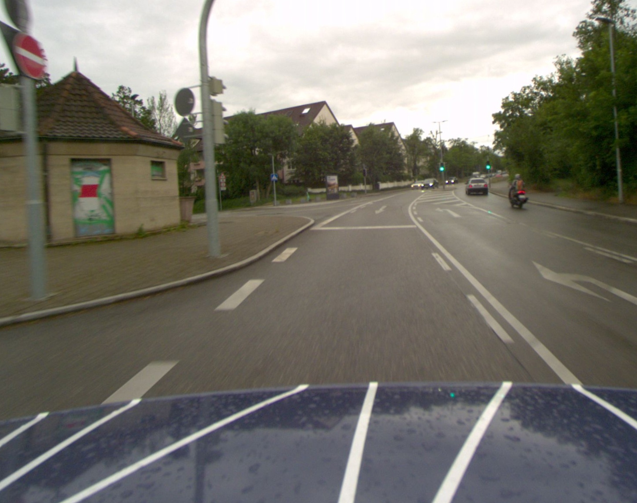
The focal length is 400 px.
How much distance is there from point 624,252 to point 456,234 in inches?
171

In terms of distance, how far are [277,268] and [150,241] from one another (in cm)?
525

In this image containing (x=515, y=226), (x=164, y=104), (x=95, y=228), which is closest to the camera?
(x=95, y=228)

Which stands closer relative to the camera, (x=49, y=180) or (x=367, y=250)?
(x=367, y=250)

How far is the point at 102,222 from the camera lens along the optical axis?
1111 centimetres

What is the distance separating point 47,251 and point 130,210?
1.93m

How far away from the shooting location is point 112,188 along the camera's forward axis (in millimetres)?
10938

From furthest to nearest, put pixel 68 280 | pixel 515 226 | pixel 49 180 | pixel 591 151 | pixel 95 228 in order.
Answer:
1. pixel 591 151
2. pixel 515 226
3. pixel 95 228
4. pixel 49 180
5. pixel 68 280

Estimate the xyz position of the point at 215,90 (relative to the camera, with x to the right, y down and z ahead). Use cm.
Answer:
(-209, -334, 814)

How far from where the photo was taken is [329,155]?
156 feet

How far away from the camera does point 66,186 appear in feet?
34.3

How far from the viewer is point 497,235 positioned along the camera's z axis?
10.6 meters

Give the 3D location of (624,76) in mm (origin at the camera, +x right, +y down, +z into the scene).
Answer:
(12554, -7058, 13708)

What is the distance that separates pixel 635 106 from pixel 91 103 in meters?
19.6

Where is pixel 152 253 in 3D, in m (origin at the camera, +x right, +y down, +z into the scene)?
(-3.68, -0.05, 9.80)

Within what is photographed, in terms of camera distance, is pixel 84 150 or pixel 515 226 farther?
pixel 515 226

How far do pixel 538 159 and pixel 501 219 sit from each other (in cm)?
1989

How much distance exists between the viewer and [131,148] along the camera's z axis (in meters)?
10.9

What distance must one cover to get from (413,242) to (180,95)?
6.58m

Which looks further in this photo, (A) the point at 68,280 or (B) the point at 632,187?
(B) the point at 632,187

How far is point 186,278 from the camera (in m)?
7.34

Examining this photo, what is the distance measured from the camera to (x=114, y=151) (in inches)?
422

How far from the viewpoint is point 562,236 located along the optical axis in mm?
10012
